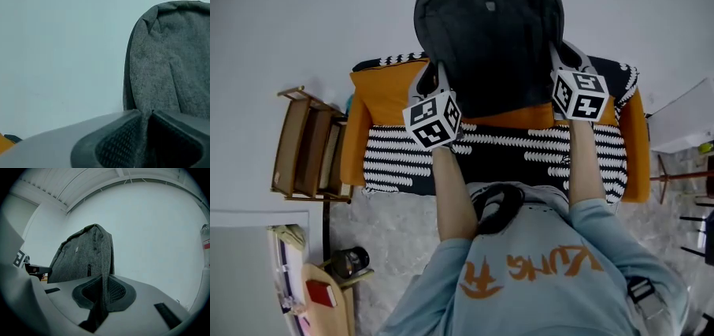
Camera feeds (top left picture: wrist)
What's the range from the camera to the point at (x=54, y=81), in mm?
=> 596 mm
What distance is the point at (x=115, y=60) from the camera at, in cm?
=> 52.3 cm
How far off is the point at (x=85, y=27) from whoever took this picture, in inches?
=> 21.2 in
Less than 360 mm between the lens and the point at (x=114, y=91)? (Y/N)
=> N
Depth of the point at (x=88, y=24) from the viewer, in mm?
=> 534 mm
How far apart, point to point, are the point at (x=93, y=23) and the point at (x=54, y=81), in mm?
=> 326 mm
